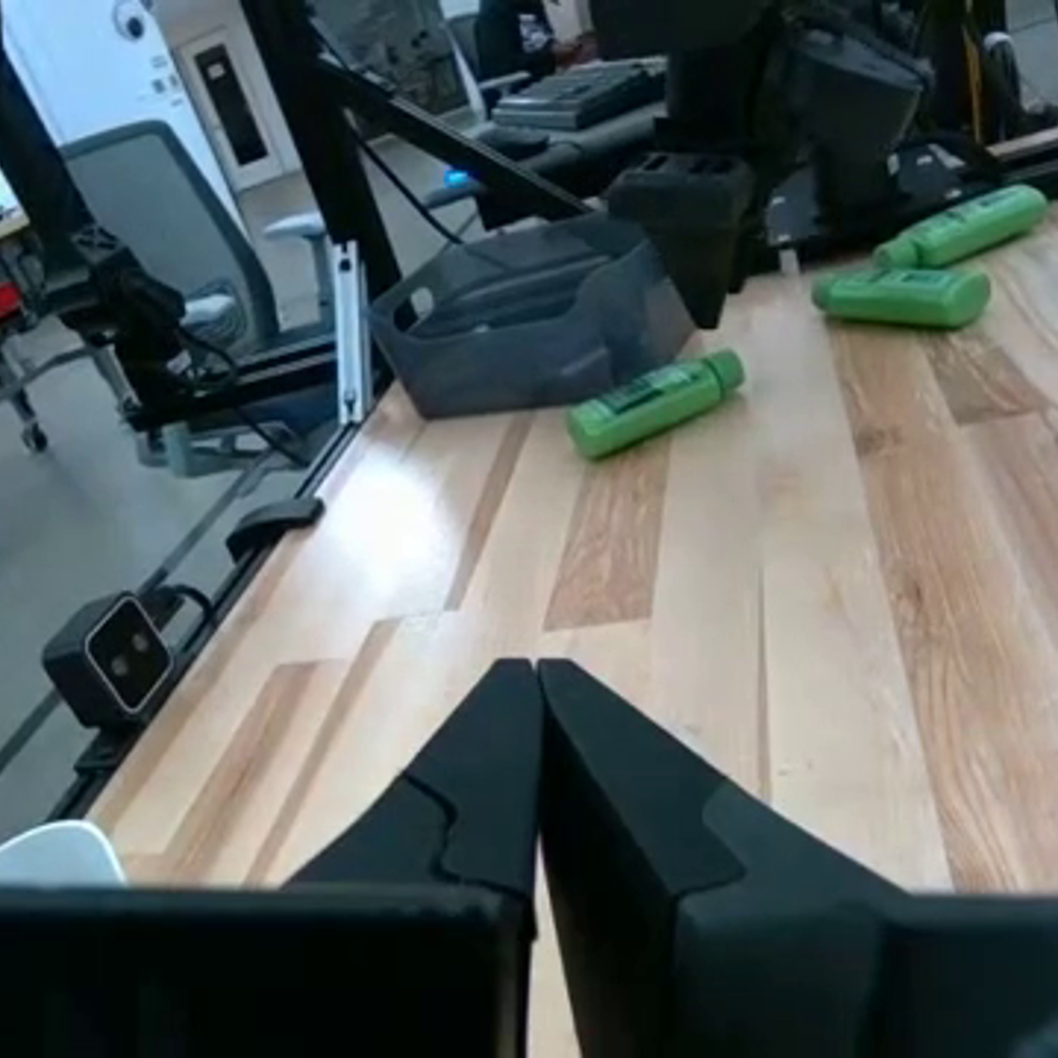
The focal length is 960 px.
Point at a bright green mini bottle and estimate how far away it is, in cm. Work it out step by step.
Pixel: (674, 392)
Edge pixels: (575, 438), (739, 365)
Span in pixels = sqrt((739 - 575)**2 + (438 - 365)**2) = 180 px
True span ~ 10.2 cm
Distance from the camera = focal length * true span / span in pixels = 960 * 10.2 / 180 = 54.4 cm
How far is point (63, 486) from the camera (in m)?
3.71
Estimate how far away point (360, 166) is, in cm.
73.8
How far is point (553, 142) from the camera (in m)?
1.12
